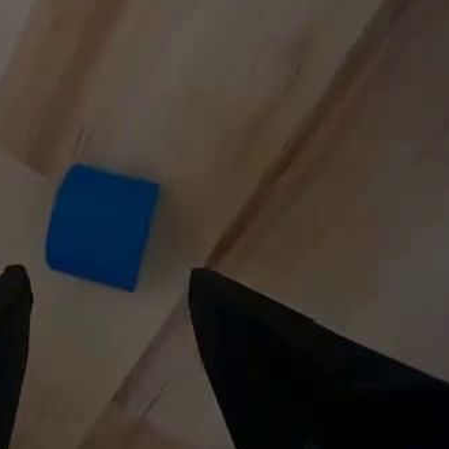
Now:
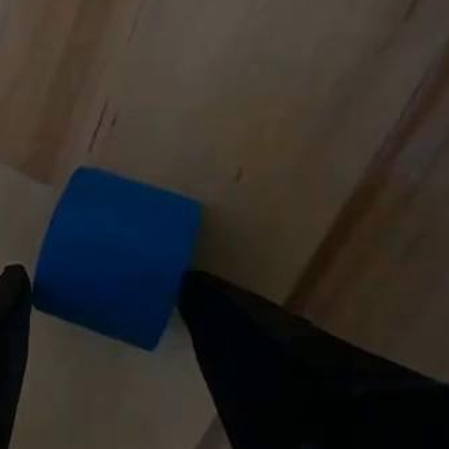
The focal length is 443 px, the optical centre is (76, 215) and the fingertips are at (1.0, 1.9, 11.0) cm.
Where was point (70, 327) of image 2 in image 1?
[70, 279]
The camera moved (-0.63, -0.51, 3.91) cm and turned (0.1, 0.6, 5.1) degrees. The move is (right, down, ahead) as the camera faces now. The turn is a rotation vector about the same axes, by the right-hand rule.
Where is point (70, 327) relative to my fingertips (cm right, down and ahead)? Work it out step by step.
Same point in image 1: (70, 279)
Lens distortion: small
Corrected for the turn = (70, 279) rotated by (-0.1, -0.6, -5.1) degrees = (71, 280)
Parallax in y = 280 - 327 = -47 px
Pixels from centre = 280 - 215 = 65 px
Depth = (focal length * move down - pixels from centre * move ahead) / parallax = (443 * (-0.51) - 65 * 3.91) / (-47) = (-225.93 - 254.15) / (-47) = -480.08 / (-47) = 10.2 cm
Right of the camera = (x - centre x) * depth / focal length = (70 - 76) * 10.2 / 443 = -0.1 cm
Down from the camera = (y - centre y) * depth / focal length = (327 - 215) * 10.2 / 443 = 2.6 cm
From the fingertips = (right, down, depth) - fingertips = (-0.1, 2.6, 10.2) - (1.0, 1.9, 11.0) = (-1.1, 0.7, -0.8) cm
Between the fingers? yes
